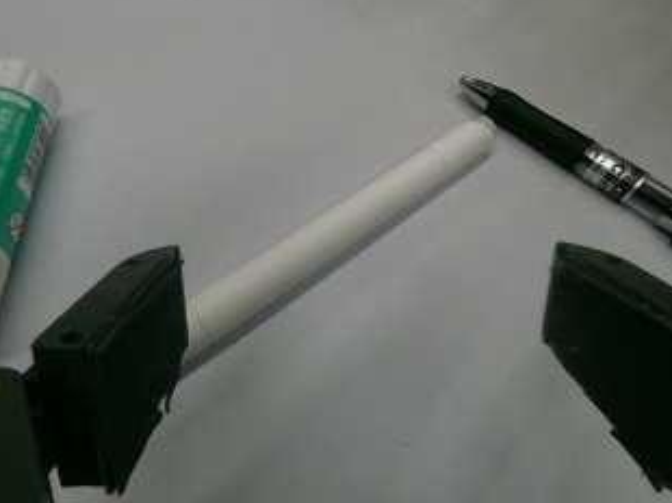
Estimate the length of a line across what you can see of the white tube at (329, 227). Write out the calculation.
Actual size: about 1.2 cm
Edges: (321, 215), (344, 249)
Apparent size = sqrt((344 - 321)^2 + (249 - 215)^2) = 41 px
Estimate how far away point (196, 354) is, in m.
0.125
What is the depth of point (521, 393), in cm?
12.0
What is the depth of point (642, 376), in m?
0.068
